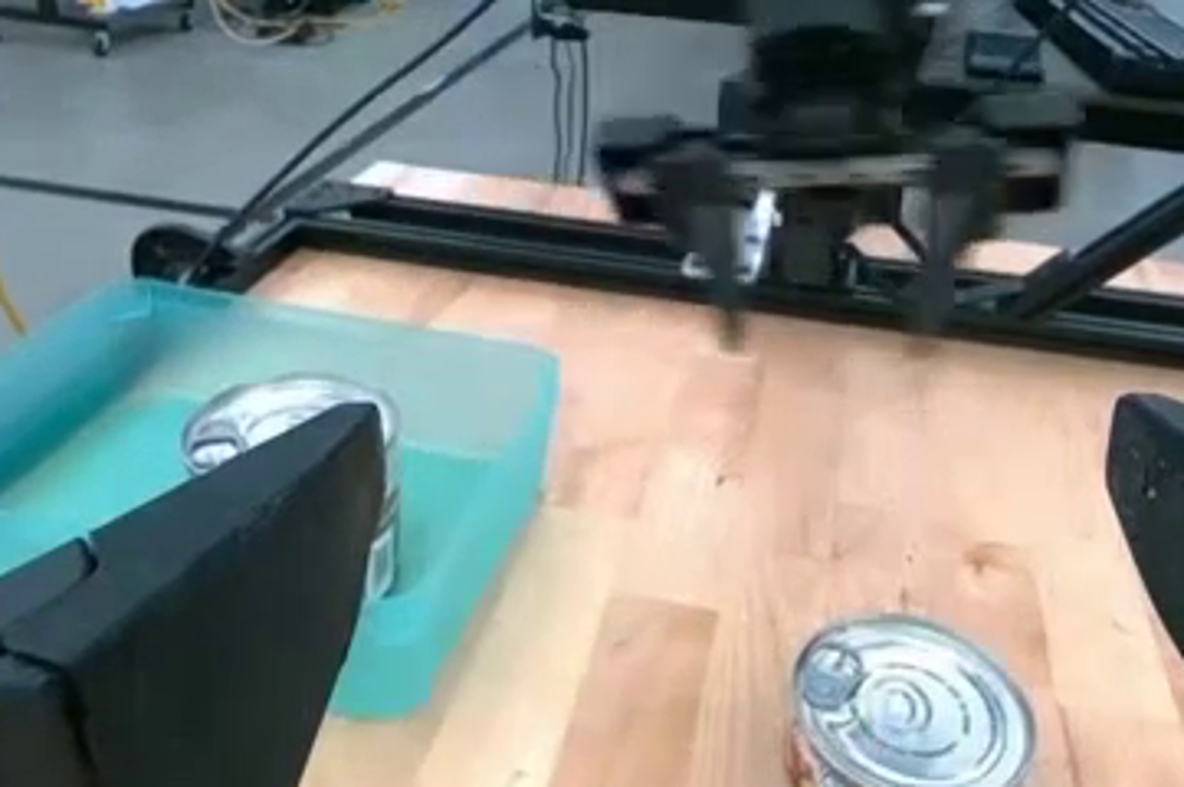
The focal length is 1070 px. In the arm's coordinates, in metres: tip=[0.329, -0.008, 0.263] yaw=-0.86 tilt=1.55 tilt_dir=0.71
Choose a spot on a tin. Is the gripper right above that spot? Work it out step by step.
Tin: pixel (913, 716)
Going straight down, the gripper lands: below the image
Gap right in the image ~ 0.100 m
Gap up in the image ~ 0.195 m
Image right, in the arm's axes = (cos(yaw), sin(yaw)) = (cos(-0.86), sin(-0.86)) = (0.652, -0.758)
Image up, in the arm's axes = (-sin(yaw), cos(yaw)) = (0.758, 0.652)
Move = gap right * image right + gap up * image up = 0.100 * (0.652, -0.758) + 0.195 * (0.758, 0.652) = (0.213, 0.051) m
Goal = tip + move = (0.329, -0.008) + (0.213, 0.051) = (0.542, 0.043) m
Distance to move = sqrt(0.213**2 + 0.051**2) = 0.219 m
Lined up (within 0.02 m)? 0.219 >= 0.02, so no
